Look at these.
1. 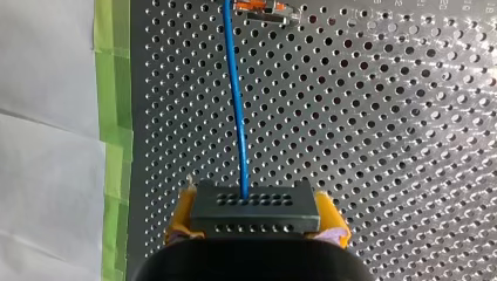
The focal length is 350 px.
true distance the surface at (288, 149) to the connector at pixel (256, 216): 31.2 cm
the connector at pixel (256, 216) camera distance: 11.0 cm
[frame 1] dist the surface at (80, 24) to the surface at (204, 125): 20.1 cm
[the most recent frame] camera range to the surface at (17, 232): 61.7 cm
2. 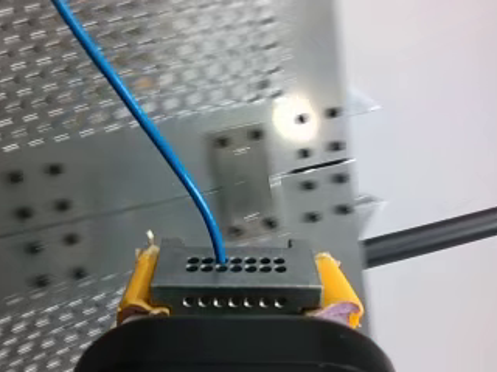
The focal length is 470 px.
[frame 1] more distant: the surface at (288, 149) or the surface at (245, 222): The surface at (288, 149)
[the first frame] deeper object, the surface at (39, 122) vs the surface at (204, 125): The surface at (39, 122)
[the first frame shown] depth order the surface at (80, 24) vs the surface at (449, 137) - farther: The surface at (80, 24)
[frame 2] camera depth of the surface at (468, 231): 50.2 cm
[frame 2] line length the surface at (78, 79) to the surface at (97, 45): 3.1 cm
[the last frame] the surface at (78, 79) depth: 37.5 cm
